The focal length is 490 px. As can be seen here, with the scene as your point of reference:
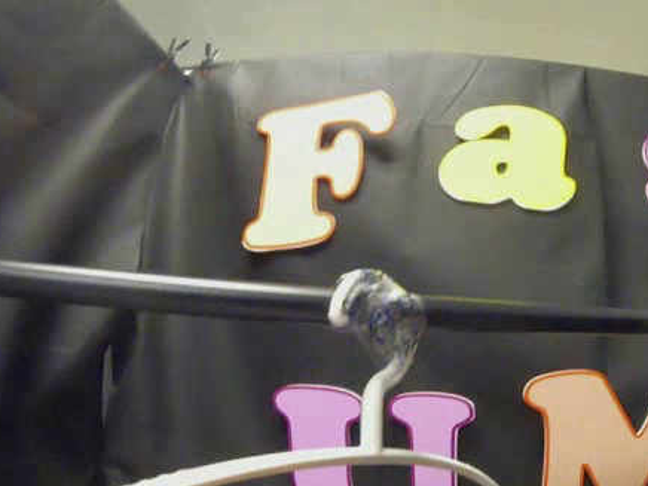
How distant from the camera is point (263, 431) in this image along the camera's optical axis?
66.0cm

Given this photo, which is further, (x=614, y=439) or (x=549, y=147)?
(x=549, y=147)

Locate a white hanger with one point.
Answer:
(204, 476)

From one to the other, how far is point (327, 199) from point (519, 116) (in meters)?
0.37

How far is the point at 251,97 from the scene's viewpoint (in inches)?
37.57

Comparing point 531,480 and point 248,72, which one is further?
point 248,72

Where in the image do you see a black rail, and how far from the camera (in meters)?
(131, 289), 0.188 meters

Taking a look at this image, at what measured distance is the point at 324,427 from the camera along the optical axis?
64.2 cm

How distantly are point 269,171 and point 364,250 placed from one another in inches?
9.80

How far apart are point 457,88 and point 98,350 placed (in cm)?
82.2

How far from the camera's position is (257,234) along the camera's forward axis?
78.9 centimetres

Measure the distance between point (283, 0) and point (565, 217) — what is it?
80.44 inches

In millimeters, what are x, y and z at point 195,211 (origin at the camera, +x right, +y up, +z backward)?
(-240, 67, -856)

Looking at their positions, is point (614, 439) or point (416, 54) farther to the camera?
point (416, 54)

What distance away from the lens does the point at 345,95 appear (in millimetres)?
891

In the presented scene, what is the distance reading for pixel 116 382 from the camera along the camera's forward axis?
758 mm

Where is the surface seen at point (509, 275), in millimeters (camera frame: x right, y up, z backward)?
(265, -52, -647)

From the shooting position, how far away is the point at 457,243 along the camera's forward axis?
2.265 feet

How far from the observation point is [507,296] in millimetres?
633
